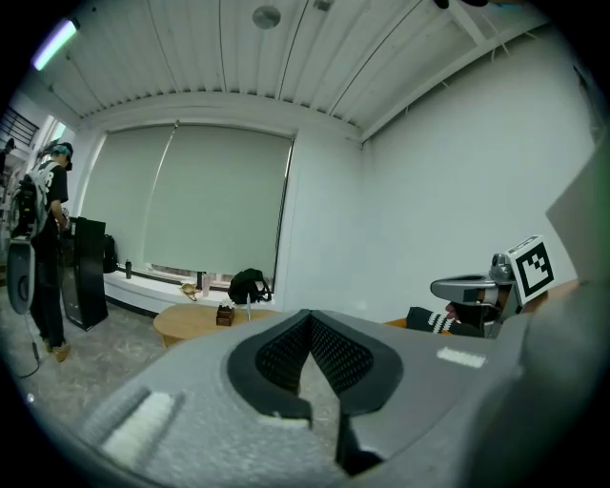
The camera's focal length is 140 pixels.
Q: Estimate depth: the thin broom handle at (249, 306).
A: 2.6 ft
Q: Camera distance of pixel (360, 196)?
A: 6.1 ft
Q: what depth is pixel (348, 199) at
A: 5.9 ft
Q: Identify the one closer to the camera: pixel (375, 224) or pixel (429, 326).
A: pixel (429, 326)
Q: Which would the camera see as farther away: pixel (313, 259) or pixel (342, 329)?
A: pixel (313, 259)
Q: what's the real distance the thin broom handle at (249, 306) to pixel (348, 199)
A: 5.3 ft
